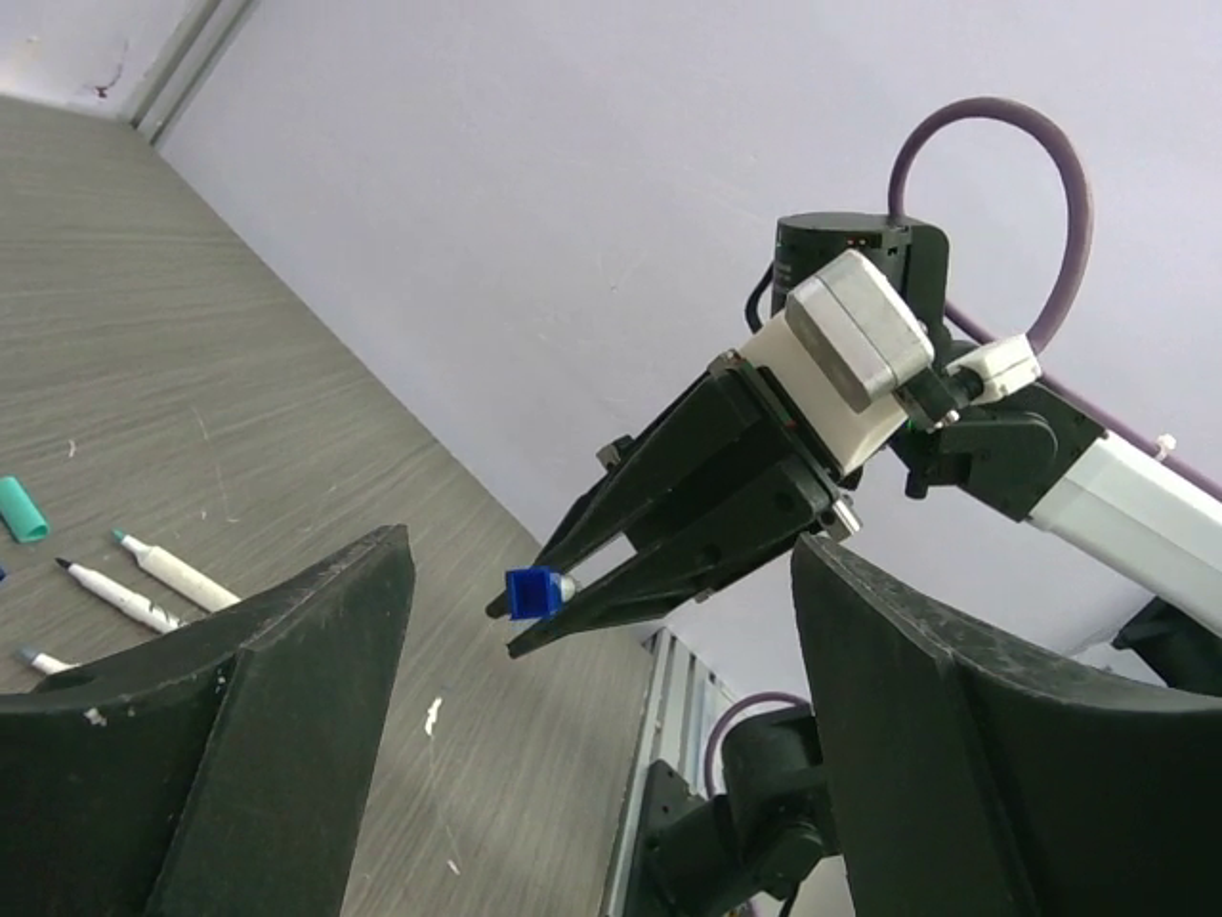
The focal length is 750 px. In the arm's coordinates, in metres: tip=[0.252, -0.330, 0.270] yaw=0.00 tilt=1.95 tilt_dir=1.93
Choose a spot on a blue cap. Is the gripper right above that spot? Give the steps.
Blue cap: at (531, 587)
Where the gripper would land: below the image
Error right in the image: about 0.007 m
Error up in the image: about 0.038 m
Image right, in the arm's axes = (cos(yaw), sin(yaw)) = (cos(0.00), sin(0.00)) = (1.000, 0.000)
Image up, in the arm's axes = (-sin(yaw), cos(yaw)) = (0.000, 1.000)
Move = error right * image right + error up * image up = 0.007 * (1.000, 0.000) + 0.038 * (0.000, 1.000) = (0.007, 0.038) m
Goal = tip + move = (0.252, -0.330) + (0.007, 0.038) = (0.259, -0.292) m
Distance to move = sqrt(0.007^2 + 0.038^2) = 0.039 m
Lined up (within 0.02 m)? 0.039 >= 0.02, so no
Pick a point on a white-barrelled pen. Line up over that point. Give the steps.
White-barrelled pen: at (104, 587)
Where the gripper would land: below the image
Error right in the image: about -0.099 m
Error up in the image: about 0.167 m
Image right, in the arm's axes = (cos(yaw), sin(yaw)) = (cos(0.00), sin(0.00)) = (1.000, 0.000)
Image up, in the arm's axes = (-sin(yaw), cos(yaw)) = (0.000, 1.000)
Move = error right * image right + error up * image up = -0.099 * (1.000, 0.000) + 0.167 * (0.000, 1.000) = (-0.099, 0.167) m
Goal = tip + move = (0.252, -0.330) + (-0.099, 0.167) = (0.153, -0.163) m
Distance to move = sqrt((-0.099)^2 + 0.167^2) = 0.194 m
Lined up already (within 0.02 m)? 0.194 >= 0.02, so no
